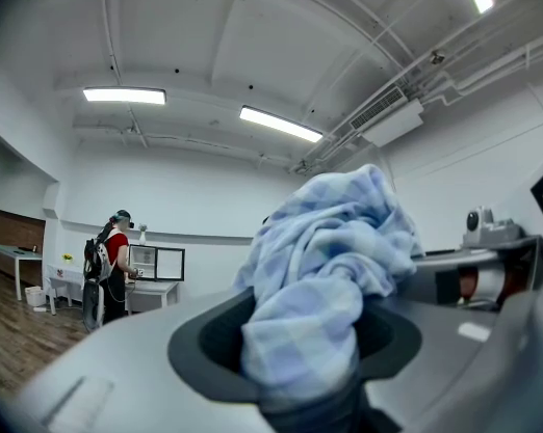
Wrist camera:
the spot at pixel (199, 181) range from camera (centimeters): 274
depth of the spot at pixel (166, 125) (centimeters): 225
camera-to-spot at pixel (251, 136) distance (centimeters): 277
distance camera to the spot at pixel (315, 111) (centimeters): 222
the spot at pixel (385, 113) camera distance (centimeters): 151
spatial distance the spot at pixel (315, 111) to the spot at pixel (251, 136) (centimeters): 126
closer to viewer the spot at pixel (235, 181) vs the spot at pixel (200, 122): spot at pixel (200, 122)
